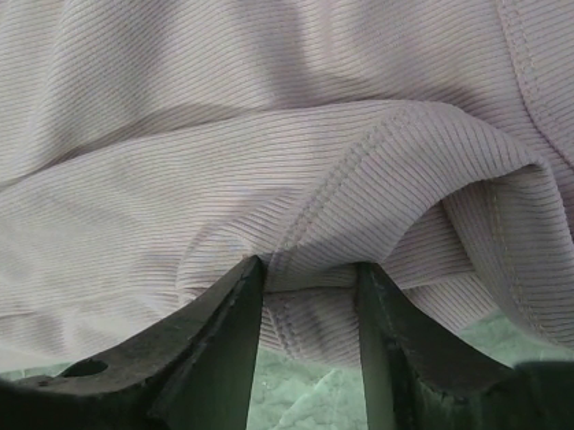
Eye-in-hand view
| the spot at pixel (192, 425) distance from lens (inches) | 3 |
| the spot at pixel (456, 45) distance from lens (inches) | 5 |
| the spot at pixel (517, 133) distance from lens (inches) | 5 |
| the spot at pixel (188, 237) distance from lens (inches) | 7 |
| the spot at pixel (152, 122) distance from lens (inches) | 7 |
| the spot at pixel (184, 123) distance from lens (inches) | 7 |
